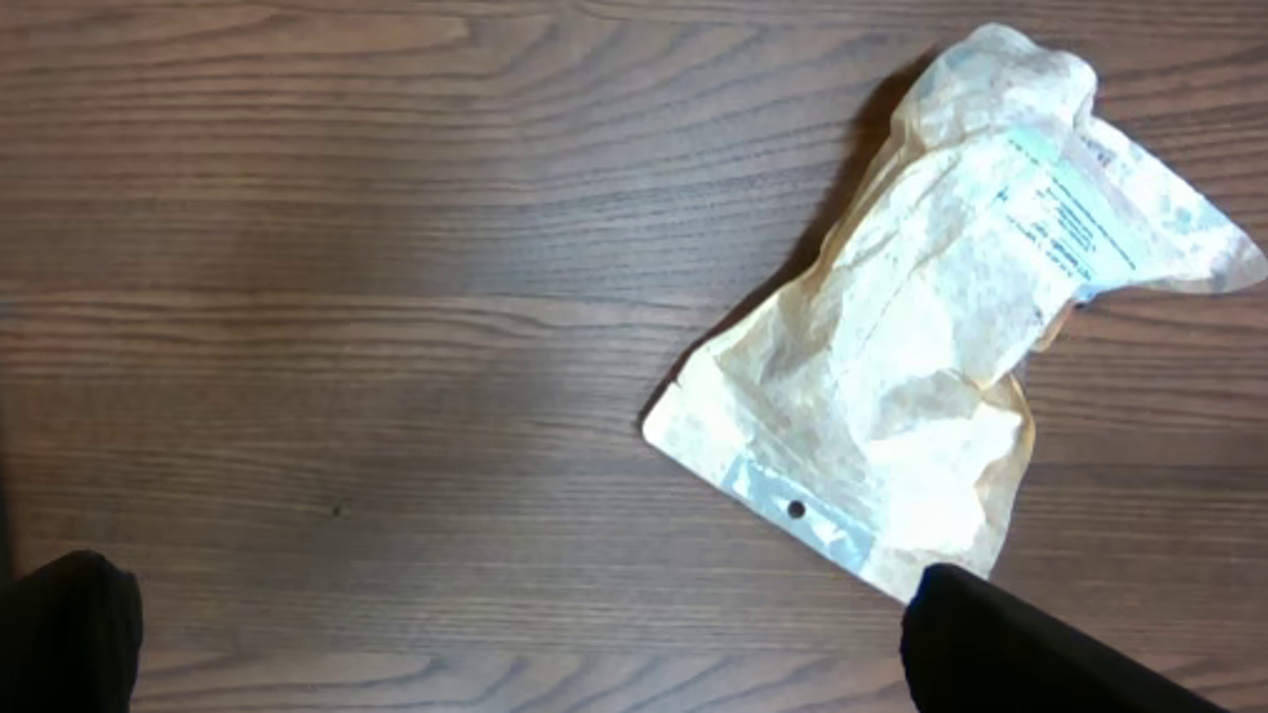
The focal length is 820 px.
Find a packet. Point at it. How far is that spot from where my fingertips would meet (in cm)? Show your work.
Where the fingertips would meet: at (505, 600), depth: about 9.5 cm
Packet: at (841, 411), depth: about 33.0 cm
Forward = object depth - fingertip depth = 33.0 - 9.5 = 23.5 cm
Right of the fingertips: about 13.4 cm
Down from the fingertips: about 0.7 cm
Distance = sqrt(forward^2 + right^2 + down^2) = sqrt(23.5^2 + 13.4^2 + 0.7^2) = 27.1 cm
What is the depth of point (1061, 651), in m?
0.071
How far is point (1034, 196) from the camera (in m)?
0.304
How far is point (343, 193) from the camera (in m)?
0.360
